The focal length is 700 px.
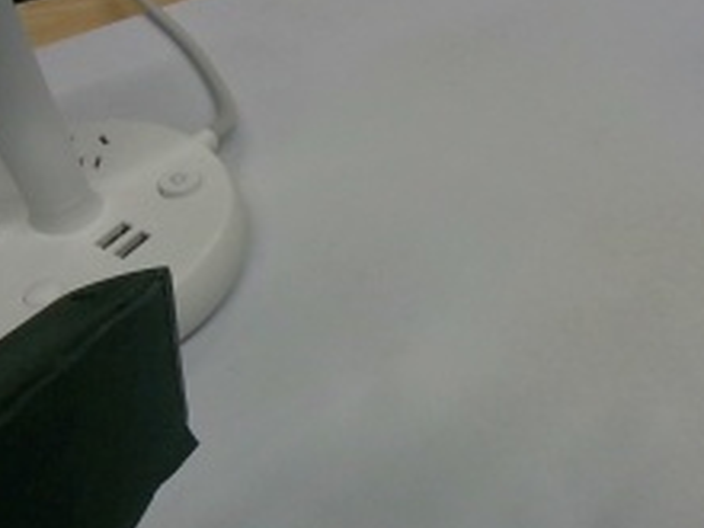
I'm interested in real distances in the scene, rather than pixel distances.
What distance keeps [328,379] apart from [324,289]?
4.1 cm

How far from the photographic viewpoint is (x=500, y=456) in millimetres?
221

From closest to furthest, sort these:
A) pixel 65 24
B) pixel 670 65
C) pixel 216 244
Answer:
pixel 216 244 < pixel 670 65 < pixel 65 24

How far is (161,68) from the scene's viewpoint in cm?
38.3

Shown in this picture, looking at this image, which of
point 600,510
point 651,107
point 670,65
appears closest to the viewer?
point 600,510

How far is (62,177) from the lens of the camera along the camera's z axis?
246mm

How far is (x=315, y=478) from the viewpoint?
0.221m

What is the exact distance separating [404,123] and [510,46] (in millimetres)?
95

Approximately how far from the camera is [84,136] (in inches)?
11.66

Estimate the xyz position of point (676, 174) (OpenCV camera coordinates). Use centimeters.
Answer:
(15.3, -4.3, 31.0)

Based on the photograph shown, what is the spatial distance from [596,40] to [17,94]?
307 mm

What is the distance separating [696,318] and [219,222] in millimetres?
183

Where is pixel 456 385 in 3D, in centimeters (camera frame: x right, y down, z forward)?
(3.7, 4.2, 24.0)

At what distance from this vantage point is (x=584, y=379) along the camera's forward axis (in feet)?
0.779

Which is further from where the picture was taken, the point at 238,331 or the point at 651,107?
the point at 651,107

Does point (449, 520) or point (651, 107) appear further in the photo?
point (651, 107)

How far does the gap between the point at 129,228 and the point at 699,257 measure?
22.2cm

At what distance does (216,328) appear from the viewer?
0.866 ft

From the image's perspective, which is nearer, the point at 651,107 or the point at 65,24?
the point at 651,107

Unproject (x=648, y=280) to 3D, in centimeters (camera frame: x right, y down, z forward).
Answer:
(12.0, 0.6, 26.7)

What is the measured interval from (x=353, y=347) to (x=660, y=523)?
118 mm

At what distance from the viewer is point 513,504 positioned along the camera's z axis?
0.209 m

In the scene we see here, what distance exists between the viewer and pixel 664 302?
10.18 inches
